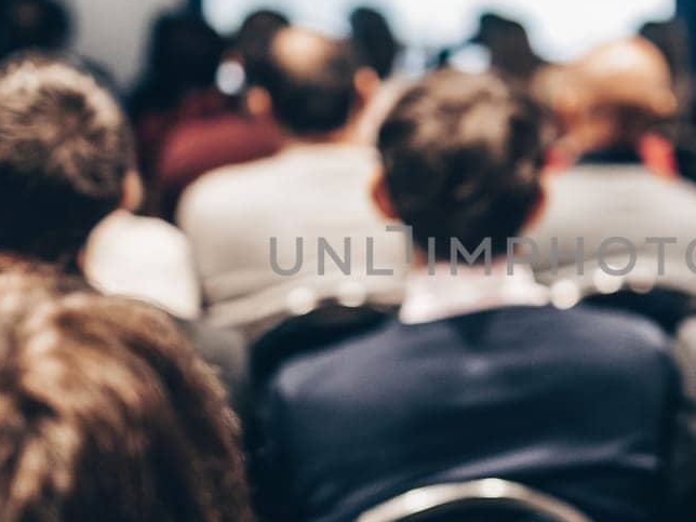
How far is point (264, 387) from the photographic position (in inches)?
89.7

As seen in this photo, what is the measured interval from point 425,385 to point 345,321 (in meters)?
0.45

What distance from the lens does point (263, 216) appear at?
3.32m

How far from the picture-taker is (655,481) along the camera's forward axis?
197 centimetres

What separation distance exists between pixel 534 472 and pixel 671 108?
86.6 inches

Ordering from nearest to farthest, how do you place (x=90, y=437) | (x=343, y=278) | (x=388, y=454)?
(x=90, y=437) → (x=388, y=454) → (x=343, y=278)

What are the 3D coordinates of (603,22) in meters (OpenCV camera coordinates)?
(1.42, -1.33, 8.01)

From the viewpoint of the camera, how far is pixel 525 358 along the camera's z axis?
189 cm

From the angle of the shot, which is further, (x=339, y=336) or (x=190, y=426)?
(x=339, y=336)

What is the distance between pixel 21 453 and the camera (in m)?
0.80

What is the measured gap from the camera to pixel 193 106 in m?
4.97

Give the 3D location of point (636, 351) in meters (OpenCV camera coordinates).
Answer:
(0.39, 0.12, 1.94)

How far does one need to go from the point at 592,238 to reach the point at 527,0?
15.8 feet

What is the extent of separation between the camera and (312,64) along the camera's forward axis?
3.58 metres

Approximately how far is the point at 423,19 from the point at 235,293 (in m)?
4.88

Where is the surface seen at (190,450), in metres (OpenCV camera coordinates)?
(-0.09, 0.11, 0.87)

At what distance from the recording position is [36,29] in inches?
216

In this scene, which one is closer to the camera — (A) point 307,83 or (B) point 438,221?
(B) point 438,221

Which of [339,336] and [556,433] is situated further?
[339,336]

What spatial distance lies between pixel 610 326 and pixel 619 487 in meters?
0.22

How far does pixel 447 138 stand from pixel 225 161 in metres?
2.34

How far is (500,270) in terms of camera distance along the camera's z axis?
7.02ft

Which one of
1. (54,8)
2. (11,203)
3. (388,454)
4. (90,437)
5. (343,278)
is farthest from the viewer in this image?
(54,8)
